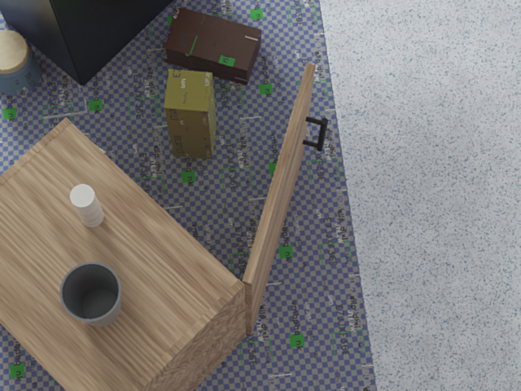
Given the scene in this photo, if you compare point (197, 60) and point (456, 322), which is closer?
point (197, 60)

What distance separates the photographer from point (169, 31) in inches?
70.74

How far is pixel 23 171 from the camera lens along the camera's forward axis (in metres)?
1.385

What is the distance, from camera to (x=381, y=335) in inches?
93.72

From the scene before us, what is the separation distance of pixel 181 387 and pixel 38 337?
29.6 cm

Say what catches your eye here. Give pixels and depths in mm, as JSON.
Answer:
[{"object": "cylinder", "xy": [86, 205], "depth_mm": 1277}, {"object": "box", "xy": [190, 113], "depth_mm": 1595}]

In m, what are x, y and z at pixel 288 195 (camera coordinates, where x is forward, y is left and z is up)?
(1.660, -0.047, -0.001)

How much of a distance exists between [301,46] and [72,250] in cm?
70.8

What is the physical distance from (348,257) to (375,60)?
1.023m

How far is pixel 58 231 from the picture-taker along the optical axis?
1.356 metres

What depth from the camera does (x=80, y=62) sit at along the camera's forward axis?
1752 mm

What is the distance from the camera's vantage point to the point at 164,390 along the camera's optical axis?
142.4 centimetres

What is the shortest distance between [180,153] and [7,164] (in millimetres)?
313

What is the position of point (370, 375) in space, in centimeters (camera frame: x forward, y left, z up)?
(165.8, -18.6, -30.3)

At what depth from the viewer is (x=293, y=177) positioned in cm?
165.5

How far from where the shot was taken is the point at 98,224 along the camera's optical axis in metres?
1.359

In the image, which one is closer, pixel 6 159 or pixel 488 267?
pixel 6 159

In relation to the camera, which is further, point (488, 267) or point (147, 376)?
point (488, 267)
